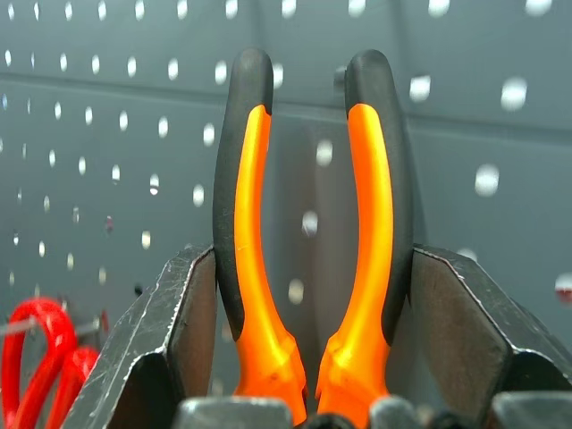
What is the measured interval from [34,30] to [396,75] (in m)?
0.193

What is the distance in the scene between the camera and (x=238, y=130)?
3.71 inches

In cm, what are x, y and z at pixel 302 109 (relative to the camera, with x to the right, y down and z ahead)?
(0.8, -3.7, 12.7)

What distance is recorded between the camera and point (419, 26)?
10.9 cm

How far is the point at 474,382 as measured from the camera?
0.066 metres

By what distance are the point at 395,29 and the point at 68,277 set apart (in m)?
0.189

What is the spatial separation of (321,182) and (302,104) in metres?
0.029

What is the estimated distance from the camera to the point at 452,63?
0.105 m

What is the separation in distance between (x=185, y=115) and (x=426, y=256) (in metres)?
0.110

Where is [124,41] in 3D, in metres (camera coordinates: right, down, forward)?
(-0.072, -0.079, 0.160)

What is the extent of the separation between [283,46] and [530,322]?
113mm

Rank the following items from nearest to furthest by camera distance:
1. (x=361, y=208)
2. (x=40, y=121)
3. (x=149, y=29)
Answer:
(x=361, y=208) < (x=149, y=29) < (x=40, y=121)

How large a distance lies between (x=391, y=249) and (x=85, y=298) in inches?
6.24

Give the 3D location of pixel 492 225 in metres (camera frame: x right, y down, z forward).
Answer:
(0.061, 0.004, 0.102)

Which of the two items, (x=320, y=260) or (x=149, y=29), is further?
(x=149, y=29)

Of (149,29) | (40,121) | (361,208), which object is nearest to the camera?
(361,208)

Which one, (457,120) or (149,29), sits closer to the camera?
(457,120)

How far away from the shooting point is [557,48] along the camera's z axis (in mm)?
95

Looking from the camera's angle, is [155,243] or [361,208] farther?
[155,243]

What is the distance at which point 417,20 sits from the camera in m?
0.109

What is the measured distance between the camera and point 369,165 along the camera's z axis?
90 millimetres

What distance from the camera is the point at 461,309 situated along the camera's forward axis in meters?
0.071

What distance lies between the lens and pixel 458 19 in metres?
0.104
